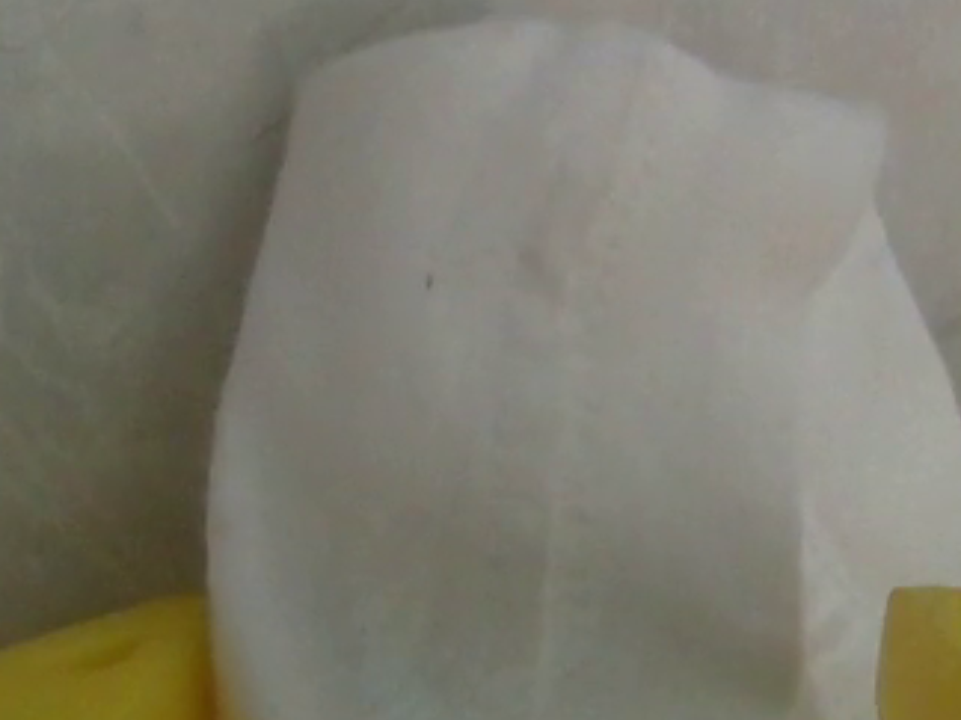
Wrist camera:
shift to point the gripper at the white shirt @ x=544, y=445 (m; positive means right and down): (-0.002, -0.016)
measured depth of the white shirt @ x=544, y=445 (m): 0.090
